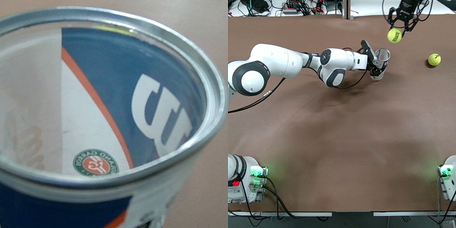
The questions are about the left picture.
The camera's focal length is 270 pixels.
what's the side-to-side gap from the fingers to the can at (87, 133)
Right 5 millimeters
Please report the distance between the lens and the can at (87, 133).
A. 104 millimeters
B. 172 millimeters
B
